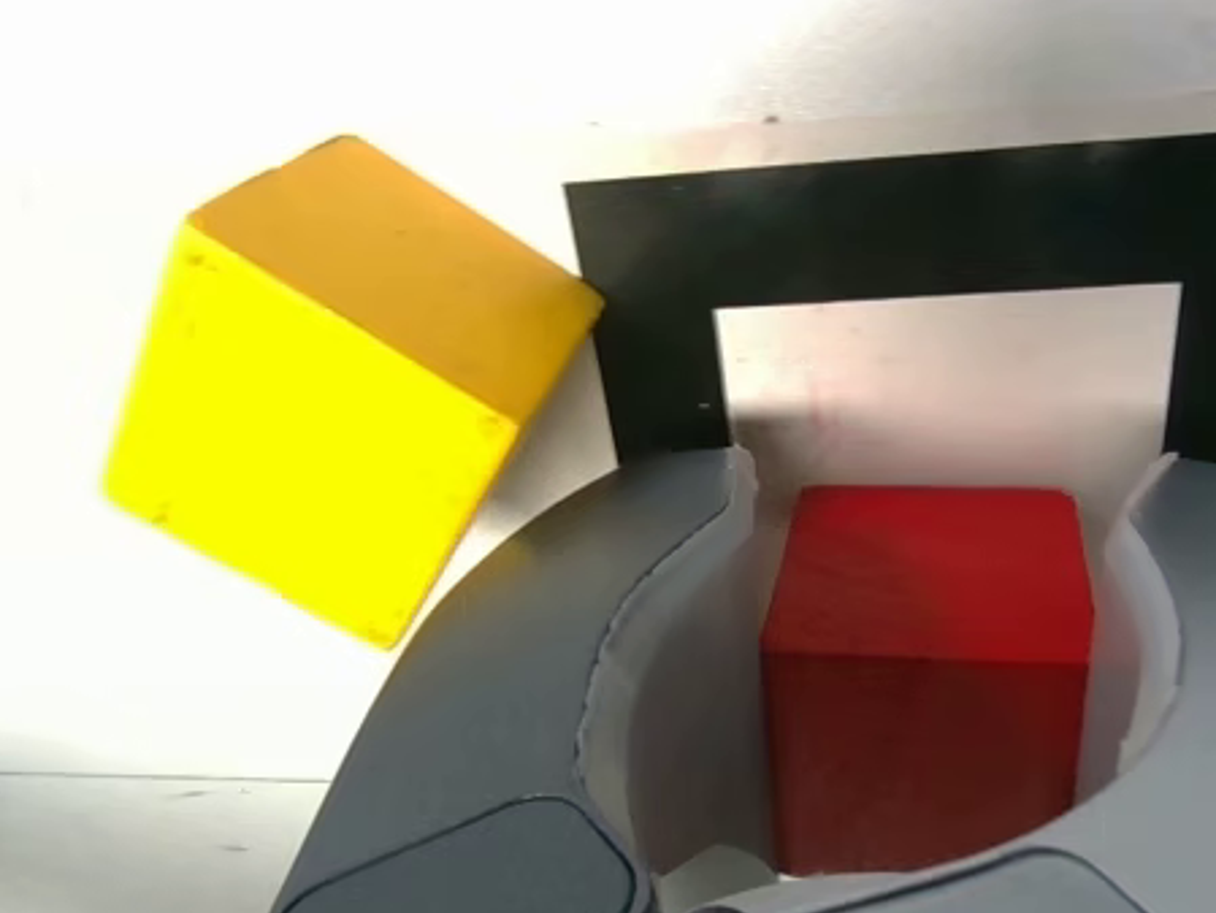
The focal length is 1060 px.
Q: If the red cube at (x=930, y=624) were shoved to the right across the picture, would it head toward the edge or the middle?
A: the edge
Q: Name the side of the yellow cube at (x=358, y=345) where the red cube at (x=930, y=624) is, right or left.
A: right
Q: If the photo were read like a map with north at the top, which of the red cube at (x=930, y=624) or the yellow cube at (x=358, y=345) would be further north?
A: the yellow cube
